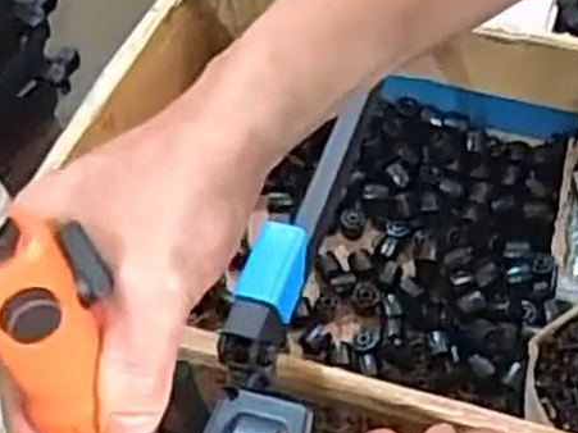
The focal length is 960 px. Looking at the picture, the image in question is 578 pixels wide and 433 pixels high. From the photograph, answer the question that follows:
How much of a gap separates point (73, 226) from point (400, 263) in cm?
50.0

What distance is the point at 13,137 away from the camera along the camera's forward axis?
1.770 metres

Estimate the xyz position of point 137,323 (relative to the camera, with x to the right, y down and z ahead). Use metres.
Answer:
(-0.054, 0.039, 0.361)

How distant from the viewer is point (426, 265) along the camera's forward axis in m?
0.812

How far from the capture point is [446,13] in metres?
0.394

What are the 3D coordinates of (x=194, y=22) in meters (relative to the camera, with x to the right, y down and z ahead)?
(-0.079, -0.167, 0.832)

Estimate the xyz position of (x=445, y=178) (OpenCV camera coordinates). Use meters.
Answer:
(0.140, -0.034, 0.845)

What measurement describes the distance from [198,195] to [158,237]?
0.85 inches

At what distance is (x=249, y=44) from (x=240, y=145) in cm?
4.1

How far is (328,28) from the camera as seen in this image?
15.03 inches

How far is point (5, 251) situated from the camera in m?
0.326

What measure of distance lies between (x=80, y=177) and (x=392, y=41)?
0.135 meters

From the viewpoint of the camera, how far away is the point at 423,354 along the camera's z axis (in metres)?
0.747

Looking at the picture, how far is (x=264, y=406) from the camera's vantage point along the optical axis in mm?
522

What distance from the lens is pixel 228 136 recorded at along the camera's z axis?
0.370 m

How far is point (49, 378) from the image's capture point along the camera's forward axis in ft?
1.192
